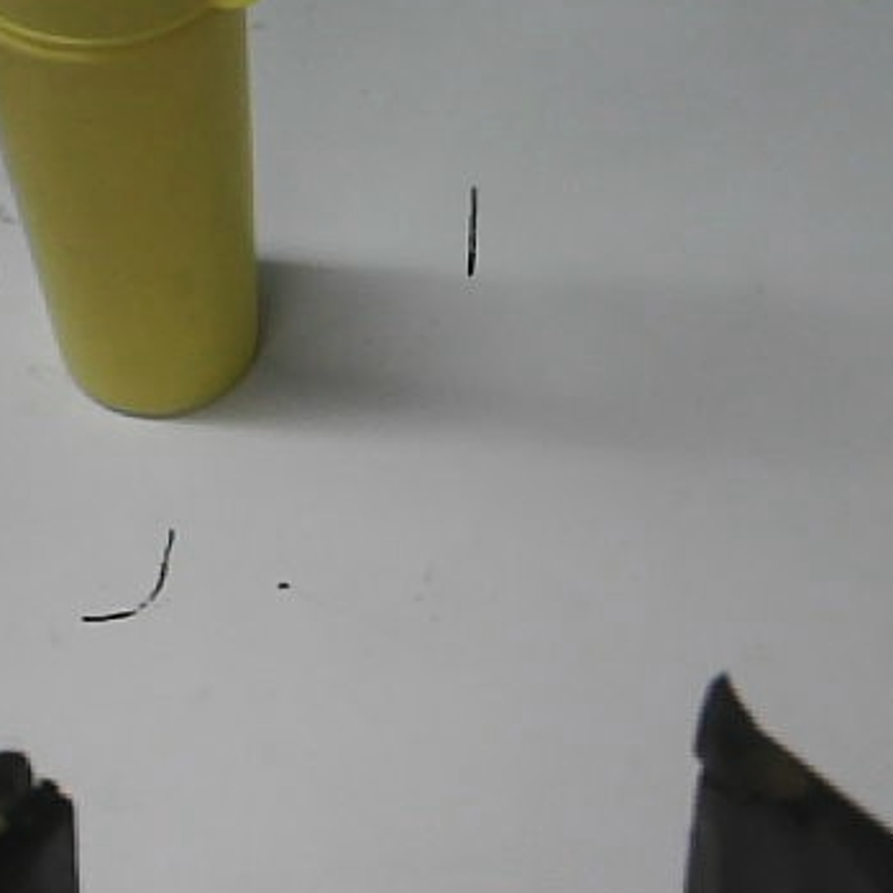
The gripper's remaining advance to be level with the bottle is 168 mm.
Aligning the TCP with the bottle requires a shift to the left.
